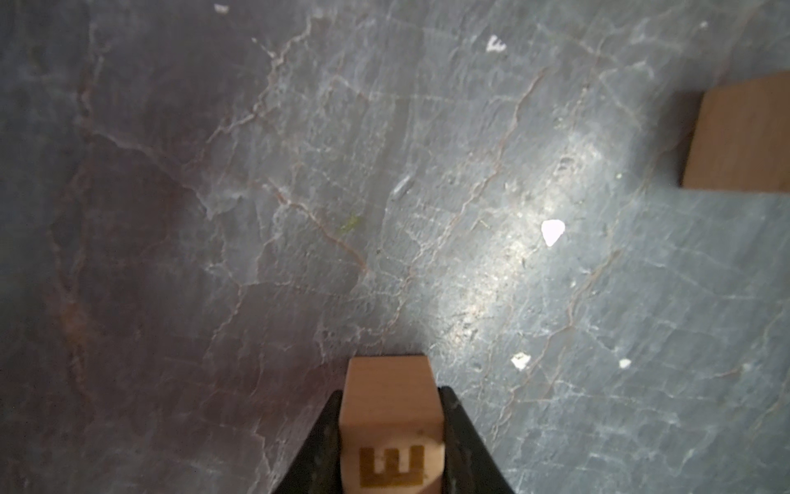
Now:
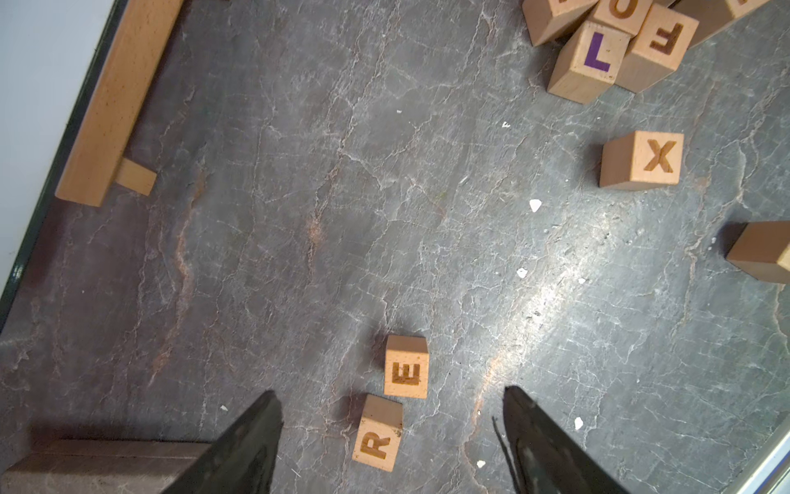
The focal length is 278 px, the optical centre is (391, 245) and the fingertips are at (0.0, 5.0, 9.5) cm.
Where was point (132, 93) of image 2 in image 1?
out of view
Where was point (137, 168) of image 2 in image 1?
out of view
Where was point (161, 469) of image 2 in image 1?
out of view
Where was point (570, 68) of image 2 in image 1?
out of view
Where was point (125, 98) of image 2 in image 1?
out of view
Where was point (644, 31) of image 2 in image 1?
out of view
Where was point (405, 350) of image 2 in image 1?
out of view
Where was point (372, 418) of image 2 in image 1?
out of view
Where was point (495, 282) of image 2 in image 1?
[471, 381]
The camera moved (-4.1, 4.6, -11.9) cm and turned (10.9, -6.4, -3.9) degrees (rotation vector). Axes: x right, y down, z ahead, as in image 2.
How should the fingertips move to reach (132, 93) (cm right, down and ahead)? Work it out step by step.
In image 1: out of view, so can't triangulate
Depth ≈ 17.3 cm
Right of the camera ≈ -16.2 cm
Down from the camera ≈ -8.9 cm
Offset = (right, down, depth) - fingertips = (-16.2, -8.9, 17.3) - (0.0, 5.0, 9.5) = (-16.2, -13.9, 7.8) cm
Between the fingers? no
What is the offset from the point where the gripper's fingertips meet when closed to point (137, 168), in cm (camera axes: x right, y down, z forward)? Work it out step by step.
In image 1: out of view, so can't triangulate
Depth ≈ 21.2 cm
Right of the camera ≈ -19.5 cm
Down from the camera ≈ -5.5 cm
Offset = (right, down, depth) - fingertips = (-19.5, -5.5, 21.2) - (0.0, 5.0, 9.5) = (-19.5, -10.5, 11.7) cm
Between the fingers? no
